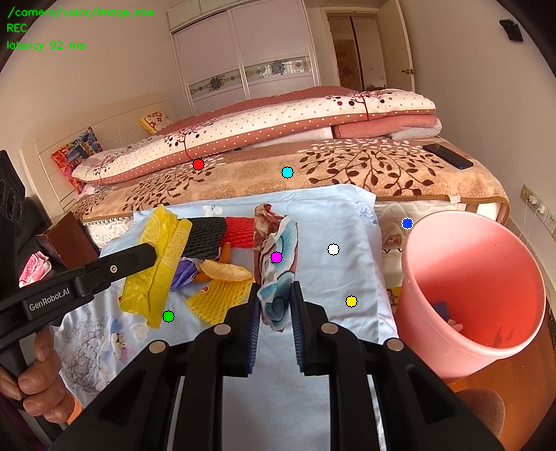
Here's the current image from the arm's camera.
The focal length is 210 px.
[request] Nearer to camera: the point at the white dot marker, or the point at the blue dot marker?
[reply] the point at the white dot marker
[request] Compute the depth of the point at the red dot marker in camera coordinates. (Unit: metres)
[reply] 0.670 metres
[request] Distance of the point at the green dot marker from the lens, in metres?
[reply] 0.234 metres
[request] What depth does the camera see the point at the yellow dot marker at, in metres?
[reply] 0.206 metres
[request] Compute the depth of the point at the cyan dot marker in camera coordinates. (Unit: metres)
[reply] 0.476 metres
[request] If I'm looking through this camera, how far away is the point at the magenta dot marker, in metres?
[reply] 0.116 metres
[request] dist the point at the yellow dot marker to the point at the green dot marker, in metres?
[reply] 0.221 metres
